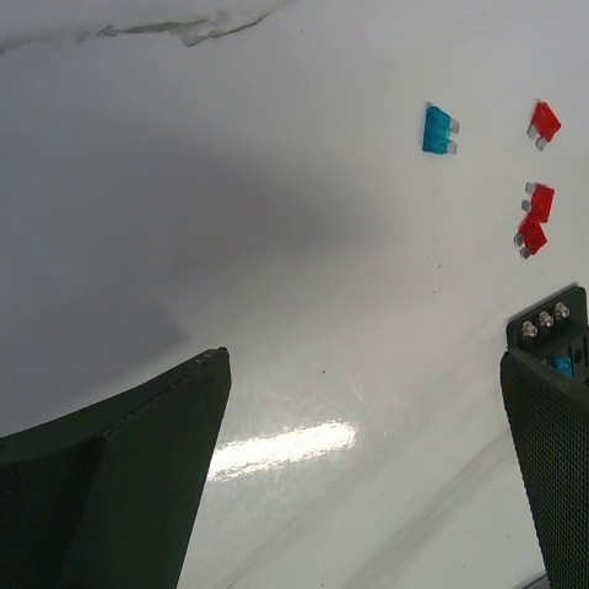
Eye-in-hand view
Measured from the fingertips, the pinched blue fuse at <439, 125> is twelve centimetres away.
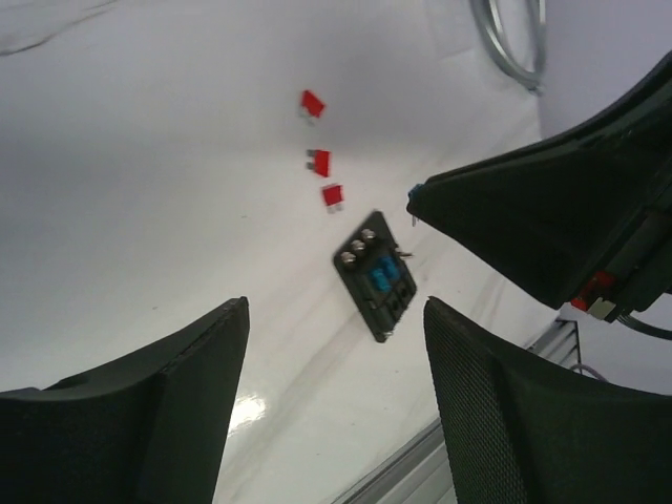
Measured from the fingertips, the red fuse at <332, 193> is sixteen centimetres away.
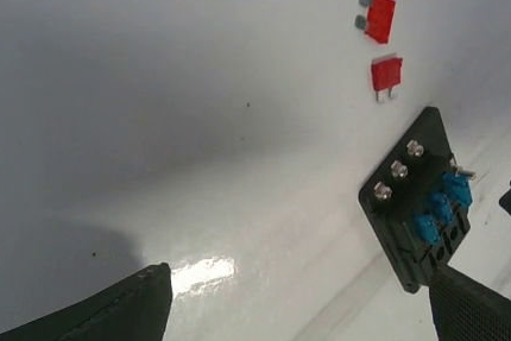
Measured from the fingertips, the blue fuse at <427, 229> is ten centimetres away.
